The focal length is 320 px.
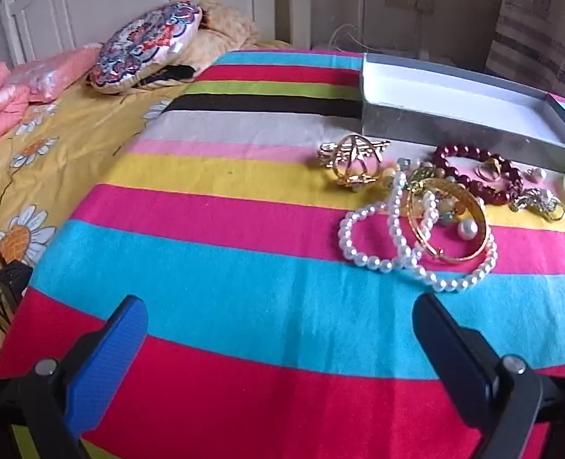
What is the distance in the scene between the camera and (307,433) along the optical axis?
0.394 feet

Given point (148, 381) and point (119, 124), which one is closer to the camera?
point (148, 381)

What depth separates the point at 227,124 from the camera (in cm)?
29.8

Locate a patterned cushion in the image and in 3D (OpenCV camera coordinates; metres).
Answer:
(147, 47), at (-0.346, -0.457, 0.670)

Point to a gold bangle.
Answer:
(445, 225)

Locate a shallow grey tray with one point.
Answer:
(465, 120)

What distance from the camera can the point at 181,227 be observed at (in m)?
0.21

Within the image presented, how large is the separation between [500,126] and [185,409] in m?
0.39

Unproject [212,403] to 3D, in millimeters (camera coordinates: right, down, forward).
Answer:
(-31, 80, 130)

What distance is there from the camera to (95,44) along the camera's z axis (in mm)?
1026

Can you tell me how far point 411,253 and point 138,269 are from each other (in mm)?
163

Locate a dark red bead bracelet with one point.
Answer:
[473,172]

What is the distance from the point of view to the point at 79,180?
1.625ft

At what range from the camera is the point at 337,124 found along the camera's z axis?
11.45 inches

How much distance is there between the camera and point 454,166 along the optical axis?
24.4 cm

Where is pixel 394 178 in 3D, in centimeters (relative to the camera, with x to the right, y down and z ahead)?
(7.4, -3.3, 20.1)

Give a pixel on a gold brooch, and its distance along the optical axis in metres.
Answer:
(353, 162), 0.243 metres

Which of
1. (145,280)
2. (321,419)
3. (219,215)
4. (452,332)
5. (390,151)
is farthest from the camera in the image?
(390,151)

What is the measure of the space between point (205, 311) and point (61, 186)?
1.639 feet

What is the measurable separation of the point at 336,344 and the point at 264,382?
40 mm

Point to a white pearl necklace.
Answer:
(392, 264)

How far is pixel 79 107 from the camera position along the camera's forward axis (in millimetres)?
763

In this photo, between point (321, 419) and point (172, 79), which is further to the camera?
point (172, 79)
